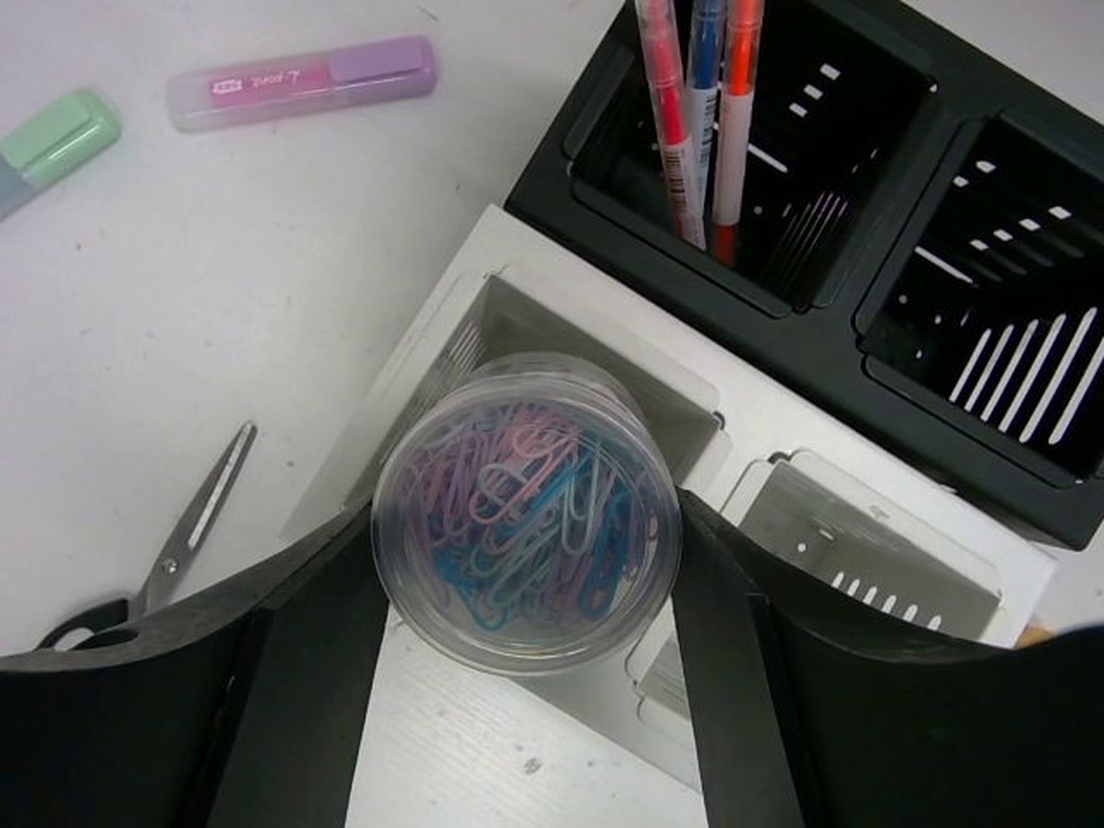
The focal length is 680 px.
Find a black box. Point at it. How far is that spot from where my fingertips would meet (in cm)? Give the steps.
Where the fingertips would meet: at (531, 506), depth ≈ 14.9 cm
Black box: at (865, 168), depth ≈ 20.9 cm
Forward = object depth − fingertip depth = 20.9 − 14.9 = 6.0 cm
Right of the fingertips ≈ 10.1 cm
Down from the fingertips ≈ -9.7 cm
Straight-line distance = √(forward² + right² + down²) = √(6.0² + 10.1² + (-9.7)²) = 15.2 cm
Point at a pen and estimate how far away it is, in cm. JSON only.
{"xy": [683, 181], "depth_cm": 21.3}
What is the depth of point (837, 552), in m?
0.275
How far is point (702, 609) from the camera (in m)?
0.115
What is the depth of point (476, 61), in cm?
31.2
